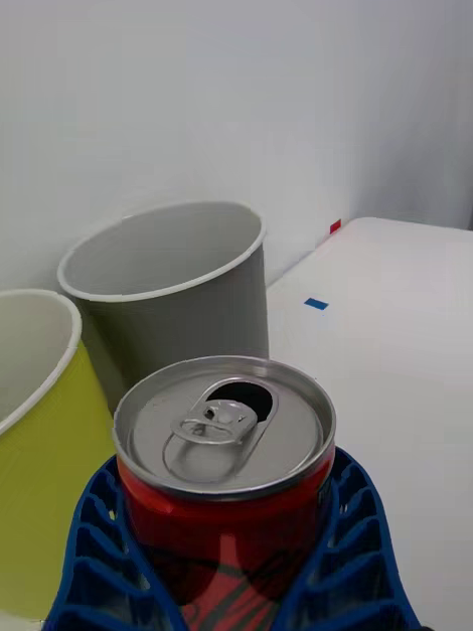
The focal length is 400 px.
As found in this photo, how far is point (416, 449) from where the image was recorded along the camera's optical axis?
1.342 feet

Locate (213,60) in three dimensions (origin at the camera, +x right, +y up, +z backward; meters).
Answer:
(-0.028, 0.317, -0.488)

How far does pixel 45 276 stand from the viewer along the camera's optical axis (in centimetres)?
41.6

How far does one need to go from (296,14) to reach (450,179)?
88.0cm

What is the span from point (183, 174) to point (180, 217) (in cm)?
7.2

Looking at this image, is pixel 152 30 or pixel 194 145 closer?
pixel 152 30

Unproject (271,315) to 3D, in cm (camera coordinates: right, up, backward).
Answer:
(5.6, 0.0, -64.1)

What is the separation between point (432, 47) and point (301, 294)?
2.233 feet

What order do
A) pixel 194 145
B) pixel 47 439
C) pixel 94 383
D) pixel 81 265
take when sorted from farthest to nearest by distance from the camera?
1. pixel 194 145
2. pixel 81 265
3. pixel 94 383
4. pixel 47 439

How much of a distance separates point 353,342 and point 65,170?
1.368 feet

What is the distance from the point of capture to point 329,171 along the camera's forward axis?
746 mm

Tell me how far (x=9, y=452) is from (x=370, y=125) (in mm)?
842

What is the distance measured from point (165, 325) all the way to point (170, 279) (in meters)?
0.181

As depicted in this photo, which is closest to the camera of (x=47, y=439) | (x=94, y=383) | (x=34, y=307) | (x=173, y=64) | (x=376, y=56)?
(x=47, y=439)

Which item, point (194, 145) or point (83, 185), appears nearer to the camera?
point (83, 185)

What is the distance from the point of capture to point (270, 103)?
58.0 cm

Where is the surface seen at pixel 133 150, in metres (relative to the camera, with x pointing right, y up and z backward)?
(-0.117, 0.188, -0.447)

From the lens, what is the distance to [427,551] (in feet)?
1.088

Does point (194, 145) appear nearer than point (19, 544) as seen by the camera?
No

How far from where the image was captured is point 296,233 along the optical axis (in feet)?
2.397

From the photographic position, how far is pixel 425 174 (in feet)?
3.516

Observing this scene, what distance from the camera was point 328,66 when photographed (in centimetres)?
64.8

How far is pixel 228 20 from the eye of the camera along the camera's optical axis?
48.6 cm
